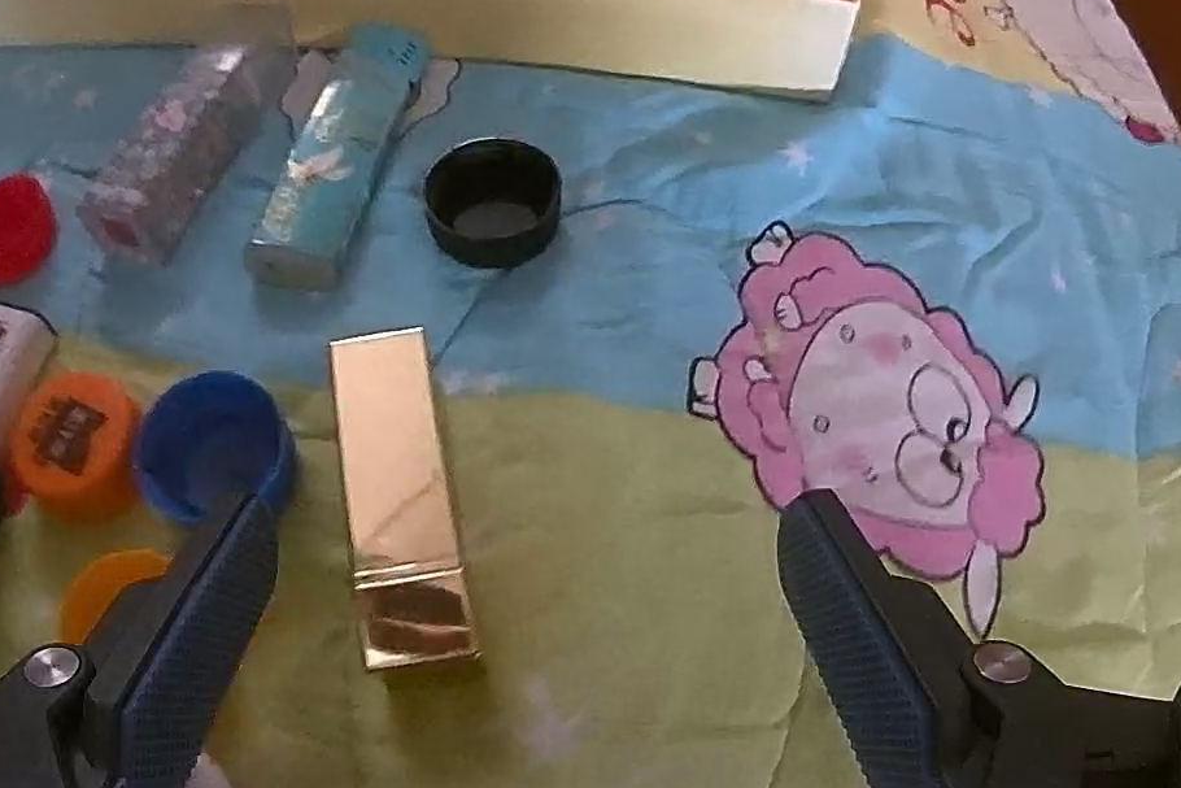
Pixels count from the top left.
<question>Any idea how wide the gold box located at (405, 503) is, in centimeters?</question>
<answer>1.8 centimeters, roughly.</answer>
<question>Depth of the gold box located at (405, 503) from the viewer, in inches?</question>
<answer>4.9 inches or so.</answer>
